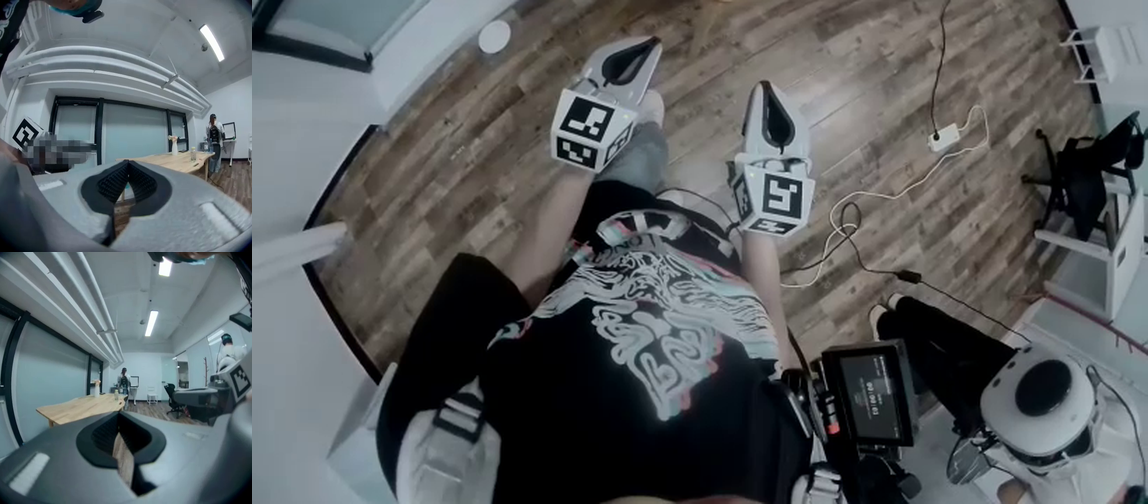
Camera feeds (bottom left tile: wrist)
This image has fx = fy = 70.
Is the distance from the camera to pixel <79, 381> smaller than the distance from the camera to the person at <123, 381>?
A) Yes B) No
A) Yes

Of pixel <115, 315> and pixel <155, 319>, which has the smaller depth?
A) pixel <115, 315> B) pixel <155, 319>
B) pixel <155, 319>

Tell me: pixel <120, 323> or pixel <181, 367>, which is nearer the camera?
A) pixel <181, 367> B) pixel <120, 323>
B) pixel <120, 323>

Along the camera's viewing axis, how much farther is pixel <181, 358> than pixel <69, 378>?
A) 13 ft B) 42 ft C) 24 ft D) 7 ft
D) 7 ft

Work out how far the person at <123, 381> is from pixel <181, 358>.
A) 2 ft B) 11 ft C) 3 ft D) 6 ft
B) 11 ft

dist pixel <181, 367> to pixel <120, 323>?
A) 6 ft B) 12 ft
B) 12 ft

Any idea how far pixel <155, 319> is from pixel <115, 315>?
A) 6 ft B) 9 ft C) 4 ft
C) 4 ft

